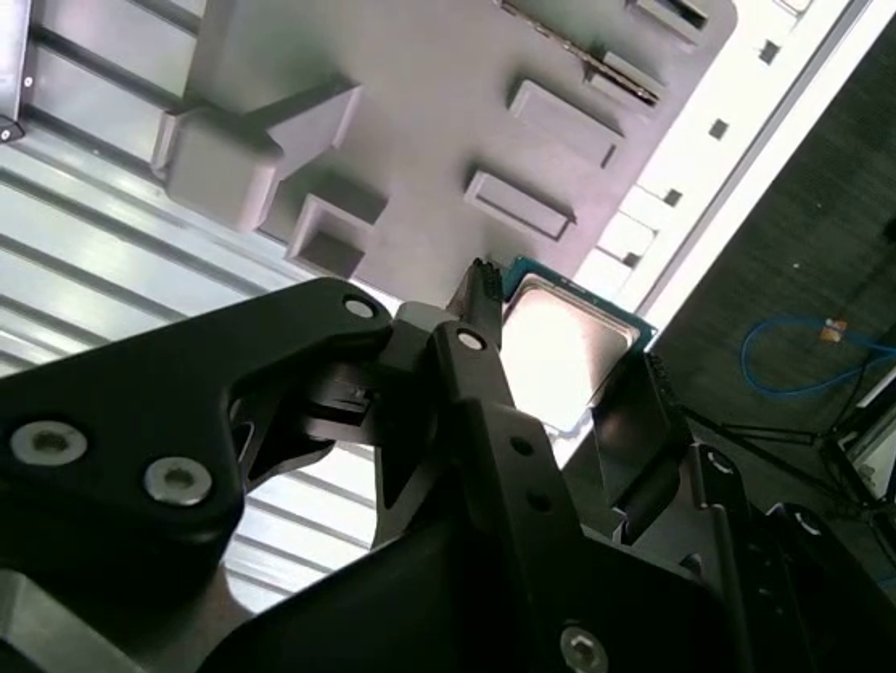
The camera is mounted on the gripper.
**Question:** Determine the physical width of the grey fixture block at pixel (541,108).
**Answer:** I'd say 1.7 cm.

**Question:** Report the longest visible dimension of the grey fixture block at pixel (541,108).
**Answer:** That's around 5.6 cm.

